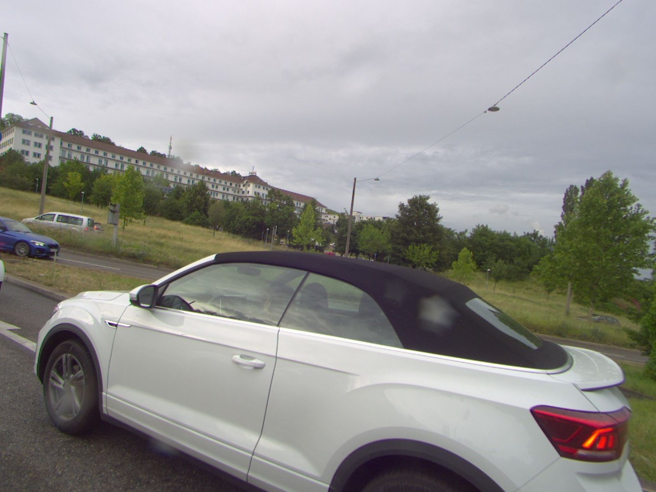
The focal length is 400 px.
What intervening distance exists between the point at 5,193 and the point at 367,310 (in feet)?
269

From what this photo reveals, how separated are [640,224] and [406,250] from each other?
45.7 metres

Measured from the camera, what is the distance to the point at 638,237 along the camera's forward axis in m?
25.8

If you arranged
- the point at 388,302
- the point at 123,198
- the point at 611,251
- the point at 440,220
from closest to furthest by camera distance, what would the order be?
the point at 388,302
the point at 611,251
the point at 123,198
the point at 440,220

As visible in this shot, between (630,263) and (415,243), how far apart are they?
50677 millimetres

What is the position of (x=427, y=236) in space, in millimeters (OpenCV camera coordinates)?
(18272, -1647, 76093)

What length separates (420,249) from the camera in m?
78.0

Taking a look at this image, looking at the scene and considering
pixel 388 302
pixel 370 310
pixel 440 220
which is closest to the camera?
pixel 388 302

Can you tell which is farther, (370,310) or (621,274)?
(621,274)

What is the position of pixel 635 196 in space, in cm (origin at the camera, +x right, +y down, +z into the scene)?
(1970, -305, 2730)

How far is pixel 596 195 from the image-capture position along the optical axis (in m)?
28.4

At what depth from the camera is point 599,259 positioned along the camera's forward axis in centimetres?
2890

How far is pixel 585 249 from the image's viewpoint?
27.9m

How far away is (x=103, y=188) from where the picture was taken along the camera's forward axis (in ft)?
246

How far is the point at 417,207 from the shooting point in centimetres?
7981

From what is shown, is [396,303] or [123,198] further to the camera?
[123,198]

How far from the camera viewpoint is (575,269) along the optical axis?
27760 mm

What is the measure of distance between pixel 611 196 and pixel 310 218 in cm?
2871

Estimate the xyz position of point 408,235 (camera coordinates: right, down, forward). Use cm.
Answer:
(1528, -181, 7815)

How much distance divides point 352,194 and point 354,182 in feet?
3.99

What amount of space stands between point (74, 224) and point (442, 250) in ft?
211

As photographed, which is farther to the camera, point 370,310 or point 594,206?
point 594,206

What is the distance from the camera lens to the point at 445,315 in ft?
6.58
